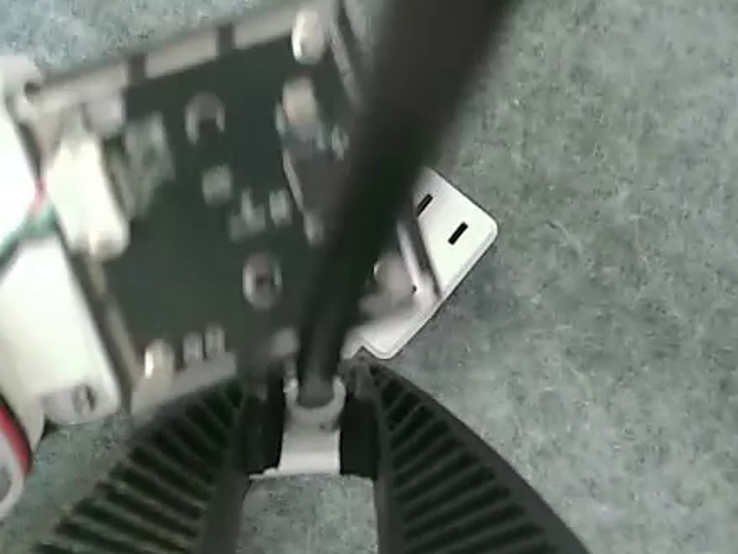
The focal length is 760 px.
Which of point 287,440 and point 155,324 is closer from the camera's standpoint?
point 155,324

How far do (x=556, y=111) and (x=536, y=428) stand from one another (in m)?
0.094

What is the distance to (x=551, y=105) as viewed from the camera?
21.9cm

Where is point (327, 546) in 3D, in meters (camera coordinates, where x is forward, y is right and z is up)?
(0.236, -0.013, -0.081)

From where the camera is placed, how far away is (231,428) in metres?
0.103

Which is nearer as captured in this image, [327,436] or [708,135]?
[327,436]

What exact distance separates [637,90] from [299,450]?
0.153m

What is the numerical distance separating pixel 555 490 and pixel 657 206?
8.9 centimetres

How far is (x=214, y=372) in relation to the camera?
0.102m

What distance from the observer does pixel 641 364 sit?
0.739 feet

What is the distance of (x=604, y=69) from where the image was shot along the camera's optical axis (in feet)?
0.711

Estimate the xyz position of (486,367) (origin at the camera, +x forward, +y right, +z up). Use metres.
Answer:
(0.228, 0.035, -0.027)

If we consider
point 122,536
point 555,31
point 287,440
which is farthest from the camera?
point 555,31

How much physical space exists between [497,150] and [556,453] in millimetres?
92

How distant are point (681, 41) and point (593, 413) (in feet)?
0.364

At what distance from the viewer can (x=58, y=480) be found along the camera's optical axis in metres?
0.238

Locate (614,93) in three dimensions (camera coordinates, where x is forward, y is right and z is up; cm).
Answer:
(21.7, 7.1, 5.3)

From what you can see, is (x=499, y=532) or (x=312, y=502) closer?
(x=499, y=532)

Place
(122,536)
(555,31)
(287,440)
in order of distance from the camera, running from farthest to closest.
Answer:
(555,31), (287,440), (122,536)

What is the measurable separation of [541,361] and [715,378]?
5.0 cm

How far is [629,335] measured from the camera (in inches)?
8.83

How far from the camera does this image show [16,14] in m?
0.225

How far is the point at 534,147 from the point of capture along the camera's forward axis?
220 millimetres
